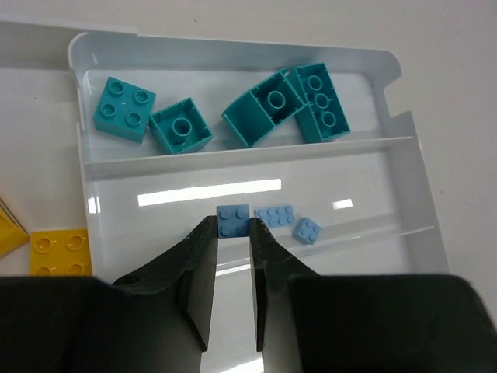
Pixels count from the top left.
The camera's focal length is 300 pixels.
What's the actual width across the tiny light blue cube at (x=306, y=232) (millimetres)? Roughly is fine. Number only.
19

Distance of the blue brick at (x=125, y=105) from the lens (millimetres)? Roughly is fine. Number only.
195

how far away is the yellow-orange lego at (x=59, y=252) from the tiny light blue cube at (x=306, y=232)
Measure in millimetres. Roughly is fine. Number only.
166

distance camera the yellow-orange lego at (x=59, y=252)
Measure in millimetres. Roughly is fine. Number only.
172

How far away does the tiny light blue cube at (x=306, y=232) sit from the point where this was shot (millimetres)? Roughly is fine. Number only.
236

